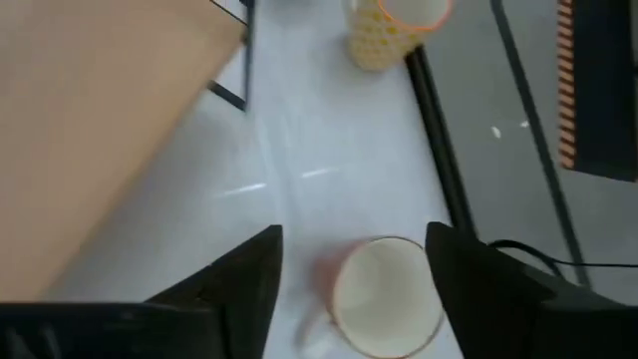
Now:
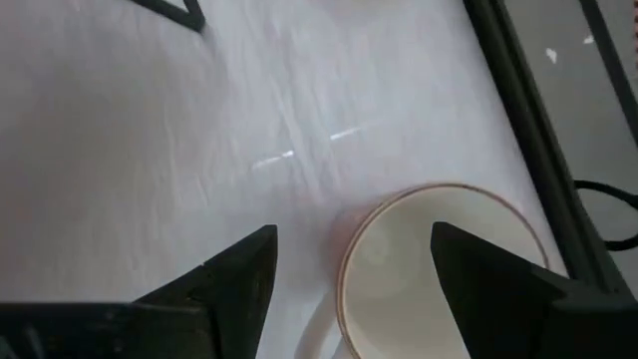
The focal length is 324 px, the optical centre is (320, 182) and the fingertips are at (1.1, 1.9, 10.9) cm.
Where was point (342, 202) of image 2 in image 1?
[324, 241]
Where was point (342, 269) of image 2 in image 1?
[333, 284]
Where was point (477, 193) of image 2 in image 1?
[419, 249]
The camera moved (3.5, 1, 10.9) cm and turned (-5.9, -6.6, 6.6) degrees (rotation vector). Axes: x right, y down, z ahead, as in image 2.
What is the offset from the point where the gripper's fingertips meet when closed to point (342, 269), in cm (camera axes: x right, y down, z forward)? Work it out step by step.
In image 1: (333, 284)
Lens distortion: small
With the camera's turn undone = (333, 284) rotated by (5.9, 6.6, -6.6) degrees = (379, 245)
Shift in x = 379 - 342 = 37 px
Pixels from centre = 379 - 320 = 59 px
Depth = (focal length * move right - pixels from centre * move ahead) / shift = (324 * 3.5 - 59 * 10.9) / 37 = (1134 - 643.1) / 37 = 490.9 / 37 = 13.3 cm
Right of the camera = (x - centre x) * depth / focal length = (342 - 320) * 13.3 / 324 = 0.9 cm
Down from the camera = (y - centre y) * depth / focal length = (269 - 182) * 13.3 / 324 = 3.6 cm
Offset = (right, down, depth) - fingertips = (0.9, 3.6, 13.3) - (1.1, 1.9, 10.9) = (-0.2, 1.7, 2.4) cm
Would the fingertips close on that exact spot? no
